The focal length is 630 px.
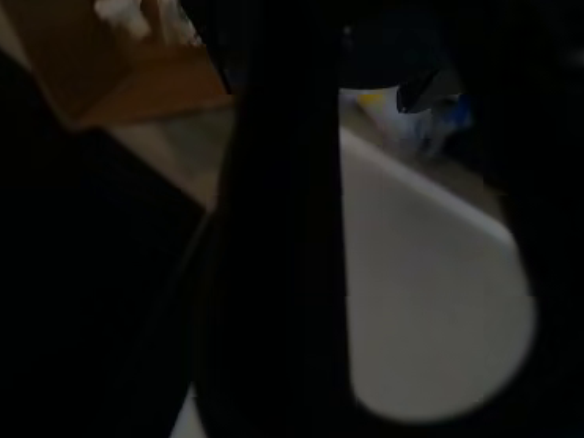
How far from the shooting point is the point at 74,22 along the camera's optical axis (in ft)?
1.99

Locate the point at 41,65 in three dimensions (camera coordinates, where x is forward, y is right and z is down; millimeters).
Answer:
(566, -230, -140)

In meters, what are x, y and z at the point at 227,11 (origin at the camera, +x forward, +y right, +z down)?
(0.078, -0.008, -0.026)

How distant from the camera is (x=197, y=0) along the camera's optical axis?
7.9 cm

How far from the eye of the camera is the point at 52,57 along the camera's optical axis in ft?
1.90

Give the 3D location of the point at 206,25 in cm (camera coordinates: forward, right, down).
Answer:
(8.2, -1.1, -2.5)

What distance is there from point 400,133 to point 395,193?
0.06m

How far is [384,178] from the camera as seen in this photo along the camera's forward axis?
640mm

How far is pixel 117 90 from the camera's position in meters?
0.66

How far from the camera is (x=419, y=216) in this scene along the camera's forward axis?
62.7 centimetres

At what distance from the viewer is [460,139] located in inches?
25.10

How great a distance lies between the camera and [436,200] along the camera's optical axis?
0.65 metres

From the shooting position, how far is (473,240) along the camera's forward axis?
2.108ft
